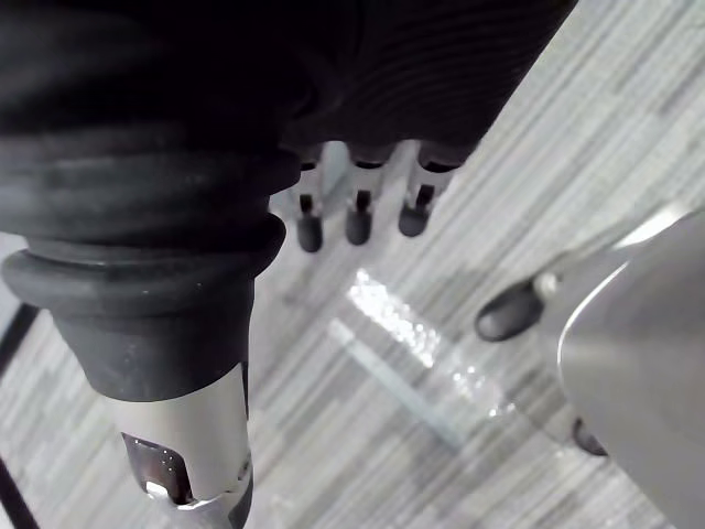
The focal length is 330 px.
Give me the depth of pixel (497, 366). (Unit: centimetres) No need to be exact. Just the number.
52
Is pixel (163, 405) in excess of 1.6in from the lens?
Yes
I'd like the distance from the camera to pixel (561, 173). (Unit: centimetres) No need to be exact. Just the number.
49
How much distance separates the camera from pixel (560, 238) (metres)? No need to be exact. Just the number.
0.49
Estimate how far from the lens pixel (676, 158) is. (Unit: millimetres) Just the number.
448
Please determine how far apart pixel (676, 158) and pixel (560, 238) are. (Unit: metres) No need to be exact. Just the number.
0.18
